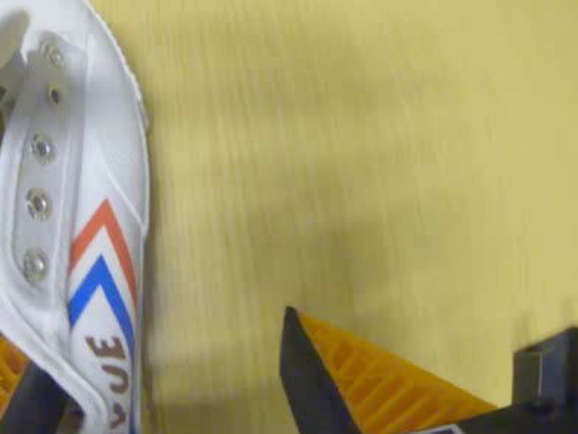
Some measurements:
(1) Depth estimate for the spot at x=282, y=166, please.
Solution: 21.2 centimetres
(2) Depth estimate for the spot at x=577, y=256, please.
Solution: 26.3 centimetres
(3) Depth estimate for the spot at x=289, y=112, please.
Solution: 21.9 centimetres
(4) Depth estimate for the spot at x=155, y=24, please.
Solution: 20.7 centimetres
(5) Depth estimate for the spot at x=308, y=92, please.
Solution: 22.5 centimetres
(6) Depth estimate for the spot at x=123, y=16, please.
Solution: 20.3 centimetres
(7) Range to the spot at x=493, y=40?
Solution: 27.9 centimetres
